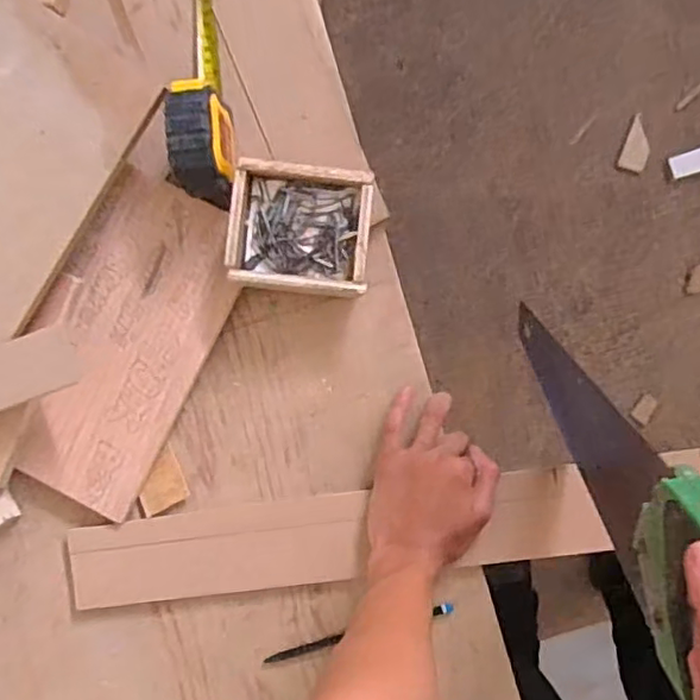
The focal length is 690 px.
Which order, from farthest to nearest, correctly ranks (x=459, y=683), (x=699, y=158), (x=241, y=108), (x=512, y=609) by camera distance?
(x=699, y=158)
(x=512, y=609)
(x=241, y=108)
(x=459, y=683)

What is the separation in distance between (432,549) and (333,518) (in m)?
0.094

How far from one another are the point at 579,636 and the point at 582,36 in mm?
1105

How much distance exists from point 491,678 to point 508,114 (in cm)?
108.0

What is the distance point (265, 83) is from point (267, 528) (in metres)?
0.378

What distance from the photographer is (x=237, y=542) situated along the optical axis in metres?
0.582

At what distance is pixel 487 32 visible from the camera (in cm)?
138.6

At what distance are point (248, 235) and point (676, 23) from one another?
3.675 feet

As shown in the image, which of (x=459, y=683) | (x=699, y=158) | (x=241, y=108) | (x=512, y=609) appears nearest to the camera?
(x=459, y=683)

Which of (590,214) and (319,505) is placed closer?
(319,505)

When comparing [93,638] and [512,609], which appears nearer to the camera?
[93,638]

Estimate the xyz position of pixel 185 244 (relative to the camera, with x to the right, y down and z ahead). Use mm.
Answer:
(-140, -86, 593)

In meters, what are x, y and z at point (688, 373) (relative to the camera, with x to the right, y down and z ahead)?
(0.617, 0.050, 1.262)

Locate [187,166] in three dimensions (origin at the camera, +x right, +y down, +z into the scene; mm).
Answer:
(-124, -135, 537)

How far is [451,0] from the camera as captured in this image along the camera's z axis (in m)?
1.392

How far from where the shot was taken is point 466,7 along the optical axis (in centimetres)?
139.2

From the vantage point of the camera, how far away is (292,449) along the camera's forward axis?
0.583 metres

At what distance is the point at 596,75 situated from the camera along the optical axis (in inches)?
52.19

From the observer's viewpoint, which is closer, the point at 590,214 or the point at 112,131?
the point at 112,131

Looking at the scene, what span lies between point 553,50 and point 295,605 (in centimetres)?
118.3

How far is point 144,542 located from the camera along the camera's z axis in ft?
1.915

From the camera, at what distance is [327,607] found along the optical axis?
0.568 meters

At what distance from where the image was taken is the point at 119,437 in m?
0.584
